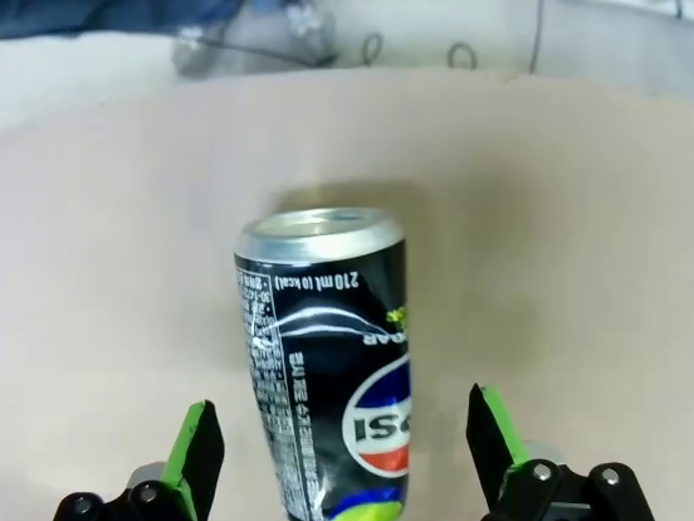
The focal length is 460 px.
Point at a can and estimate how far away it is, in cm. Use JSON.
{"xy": [321, 272], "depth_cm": 11.9}
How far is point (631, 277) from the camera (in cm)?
15.3
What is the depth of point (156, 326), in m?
0.187
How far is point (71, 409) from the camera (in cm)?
21.6
